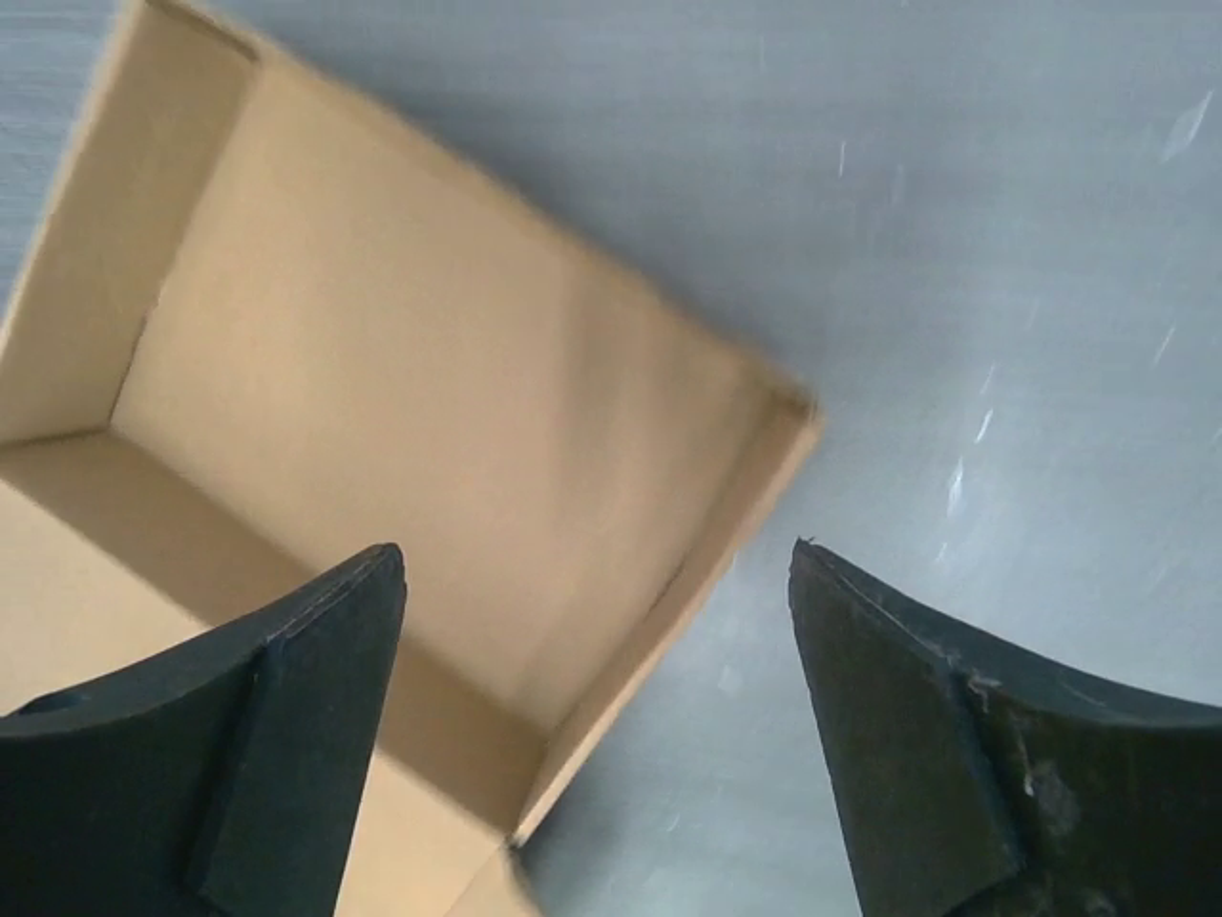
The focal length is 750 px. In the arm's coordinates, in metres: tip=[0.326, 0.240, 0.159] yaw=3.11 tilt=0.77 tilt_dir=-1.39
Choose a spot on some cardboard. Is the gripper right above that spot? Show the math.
Cardboard: pixel (298, 344)
Where the gripper would land: (672, 465)
Gap right in the image: about -0.157 m
Gap up in the image: about 0.048 m
Image right, in the arm's axes = (cos(yaw), sin(yaw)) = (cos(3.11), sin(3.11)) = (-1.000, 0.032)
Image up, in the arm's axes = (-sin(yaw), cos(yaw)) = (-0.032, -1.000)
Move = gap right * image right + gap up * image up = -0.157 * (-1.000, 0.032) + 0.048 * (-0.032, -1.000) = (0.155, -0.053) m
New position = tip + move = (0.326, 0.240) + (0.155, -0.053) = (0.481, 0.187) m
Length of the move = sqrt(0.155^2 + (-0.053)^2) = 0.164 m
Lined up (within 0.02 m)? 0.164 >= 0.02, so no
